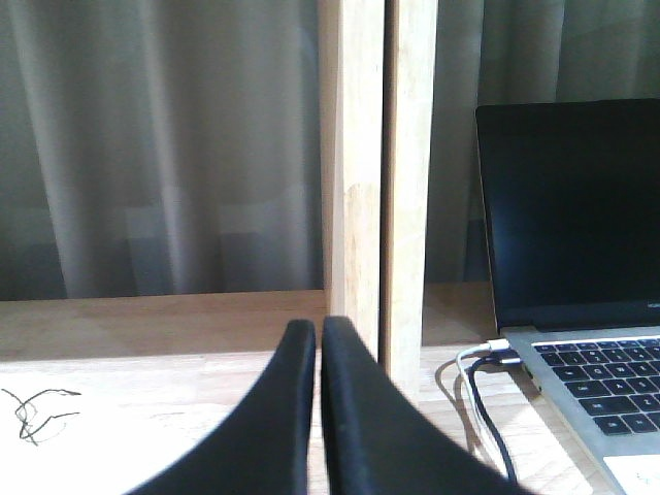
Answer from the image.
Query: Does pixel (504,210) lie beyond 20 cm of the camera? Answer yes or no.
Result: yes
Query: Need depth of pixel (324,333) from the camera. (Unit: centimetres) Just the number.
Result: 10.5
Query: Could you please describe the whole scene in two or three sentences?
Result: An open laptop with a black screen sits on the right of a light wooden surface, with cables at its left side. Two pale wooden posts stand upright near the middle, in front of a gray curtain-like backdrop. A small tangle of thin dark strands lies on the left, and dark gripper fingers reach in from the bottom.
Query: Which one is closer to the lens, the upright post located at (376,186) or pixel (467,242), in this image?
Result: upright post located at (376,186)
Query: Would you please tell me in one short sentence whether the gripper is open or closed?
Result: The gripper looks almost closed, with only a narrow gap between its fingers.
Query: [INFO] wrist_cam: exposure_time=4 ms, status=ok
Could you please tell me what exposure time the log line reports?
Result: 4 ms
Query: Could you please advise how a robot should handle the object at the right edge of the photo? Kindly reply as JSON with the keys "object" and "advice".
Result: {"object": "open laptop", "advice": "Avoid pressing on the screen or keys, unplug the cables at its side before moving it, and support it from the base."}
